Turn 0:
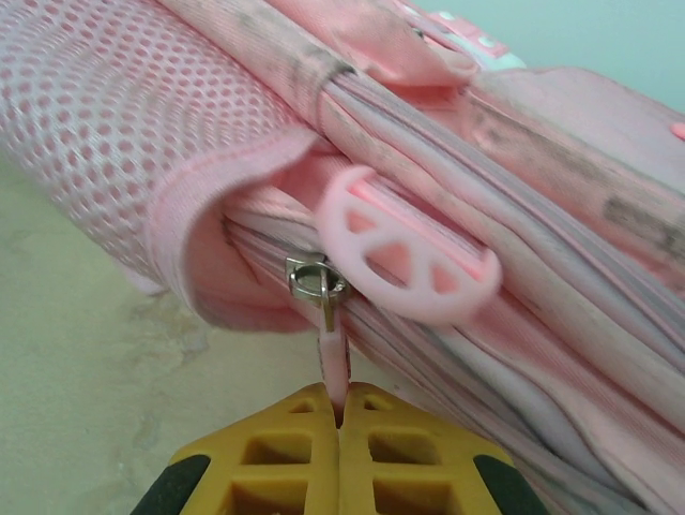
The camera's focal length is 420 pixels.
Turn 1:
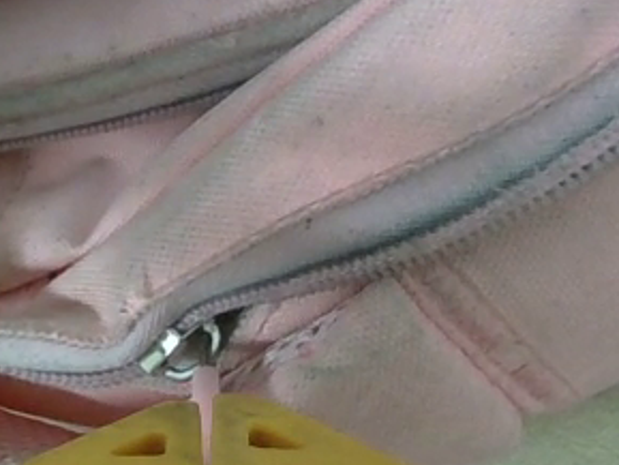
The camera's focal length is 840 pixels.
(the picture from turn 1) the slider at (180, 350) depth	117 millimeters.
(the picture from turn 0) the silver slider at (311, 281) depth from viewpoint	80 millimeters.
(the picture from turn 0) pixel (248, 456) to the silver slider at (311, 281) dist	32 millimeters.
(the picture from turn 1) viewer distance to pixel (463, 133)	109 millimeters.
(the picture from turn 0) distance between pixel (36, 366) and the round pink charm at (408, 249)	178 millimeters.
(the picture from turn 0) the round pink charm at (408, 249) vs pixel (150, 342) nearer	The round pink charm at (408, 249).
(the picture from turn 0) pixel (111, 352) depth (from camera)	182 millimeters.
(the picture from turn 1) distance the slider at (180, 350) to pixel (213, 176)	25 millimeters.
